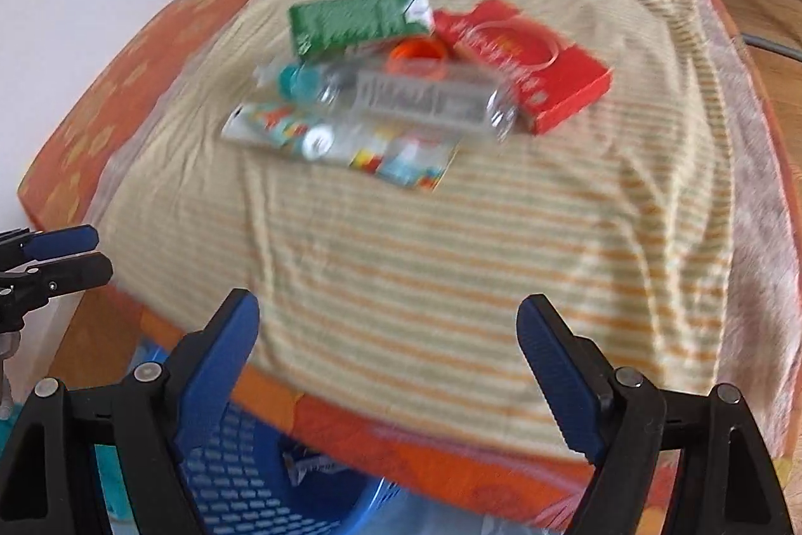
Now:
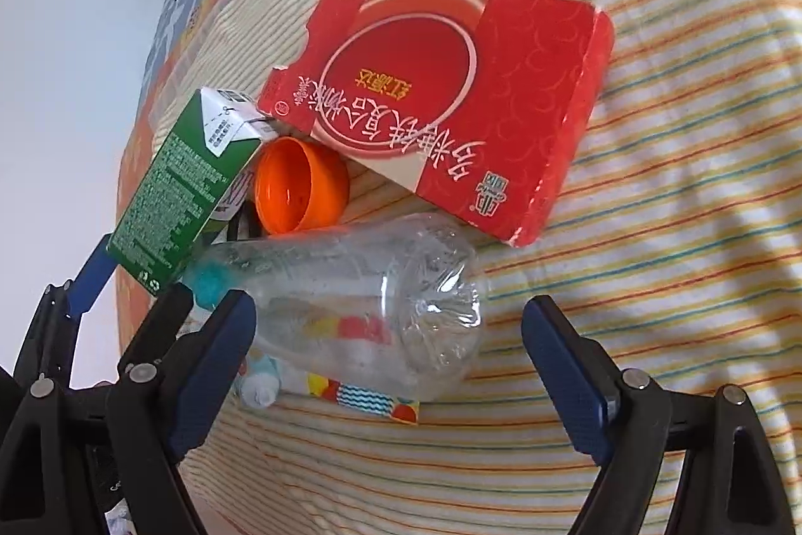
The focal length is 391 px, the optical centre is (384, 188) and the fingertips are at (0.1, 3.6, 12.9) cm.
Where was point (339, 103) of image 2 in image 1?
[479, 41]
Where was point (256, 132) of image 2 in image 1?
[428, 26]
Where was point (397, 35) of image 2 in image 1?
[522, 34]
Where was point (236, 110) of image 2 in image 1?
[428, 10]
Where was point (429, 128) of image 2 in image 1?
[522, 68]
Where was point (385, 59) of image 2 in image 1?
[512, 38]
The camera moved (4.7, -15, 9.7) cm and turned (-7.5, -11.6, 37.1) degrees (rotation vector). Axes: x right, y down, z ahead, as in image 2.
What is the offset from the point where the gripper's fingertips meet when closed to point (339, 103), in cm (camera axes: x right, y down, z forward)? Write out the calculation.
In image 1: (479, 41)
Lens distortion: too large to triangulate
Depth ≈ 15.2 cm
Right of the camera = (x - centre x) × depth / focal length = (339 - 384) × 15.2 / 391 = -1.7 cm
Down from the camera = (y - centre y) × depth / focal length = (103 - 188) × 15.2 / 391 = -3.3 cm
Offset = (right, down, depth) - fingertips = (-1.7, -3.3, 15.2) - (0.1, 3.6, 12.9) = (-1.8, -6.9, 2.3) cm
Between the fingers? no
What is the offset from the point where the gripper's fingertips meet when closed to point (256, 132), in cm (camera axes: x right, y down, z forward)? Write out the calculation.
In image 1: (428, 26)
Lens distortion: too large to triangulate
Depth ≈ 16.1 cm
Right of the camera ≈ -5.5 cm
Down from the camera ≈ -2.4 cm
Offset = (right, down, depth) - fingertips = (-5.5, -2.4, 16.1) - (0.1, 3.6, 12.9) = (-5.6, -6.0, 3.2) cm
Between the fingers? no
